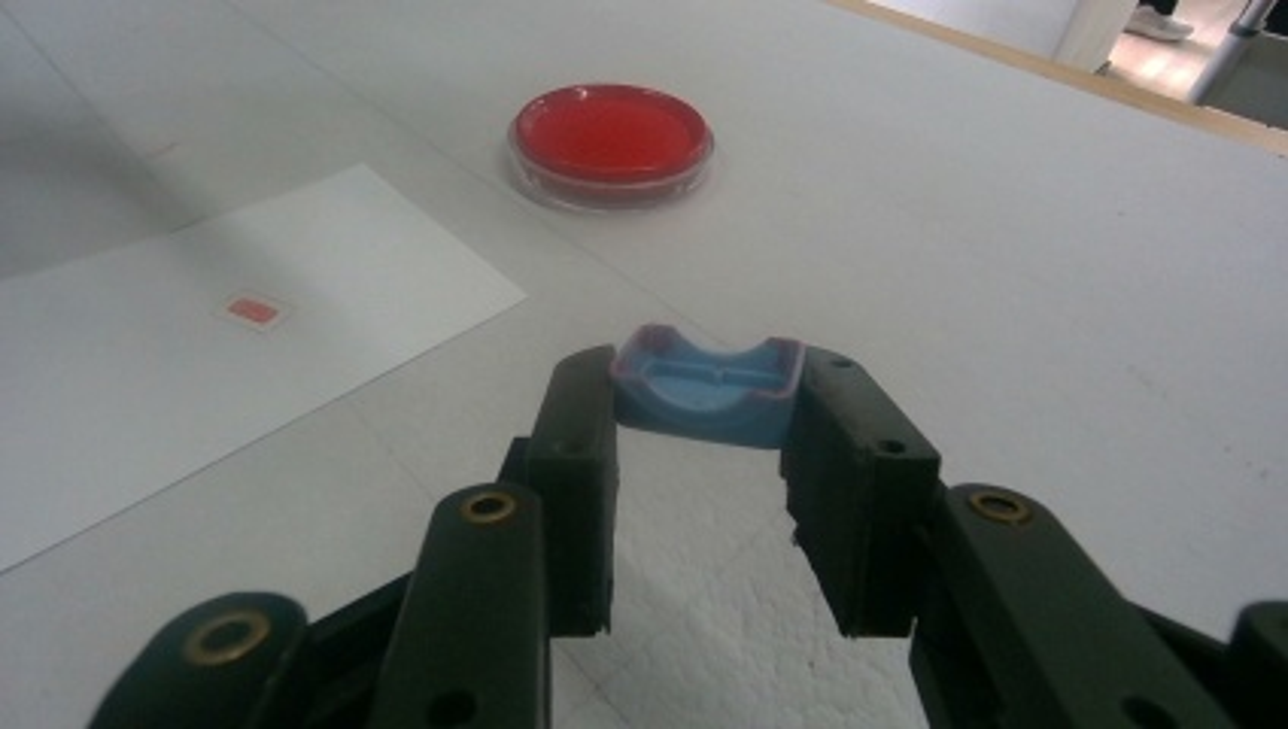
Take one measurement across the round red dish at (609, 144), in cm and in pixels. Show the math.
Physical size ≈ 7.5 cm
Edges: (511, 145), (712, 145)
Apparent size = 712 - 511 = 201 px
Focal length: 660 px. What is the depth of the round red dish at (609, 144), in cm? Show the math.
Depth = focal length · physical size / apparent size = 660 · 7.5 / 201 = 24.6 cm
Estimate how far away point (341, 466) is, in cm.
15.8
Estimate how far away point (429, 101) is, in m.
0.294
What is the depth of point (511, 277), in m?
0.210
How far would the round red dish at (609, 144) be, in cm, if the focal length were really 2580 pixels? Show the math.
Depth = focal length · physical size / apparent size = 2580 · 7.5 / 201 = 96.3 cm
